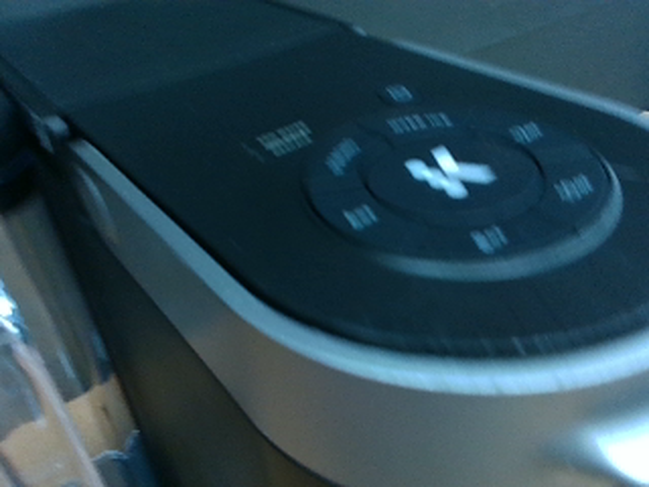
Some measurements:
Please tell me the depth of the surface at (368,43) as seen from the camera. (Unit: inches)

8.6 inches.

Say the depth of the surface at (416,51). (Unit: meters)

0.207 meters.

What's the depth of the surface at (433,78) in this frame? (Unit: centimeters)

18.7 centimeters.

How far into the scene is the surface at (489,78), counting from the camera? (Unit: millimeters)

184 millimeters.

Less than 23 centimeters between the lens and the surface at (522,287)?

Yes.

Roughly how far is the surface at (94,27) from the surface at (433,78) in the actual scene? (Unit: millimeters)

150 millimeters.

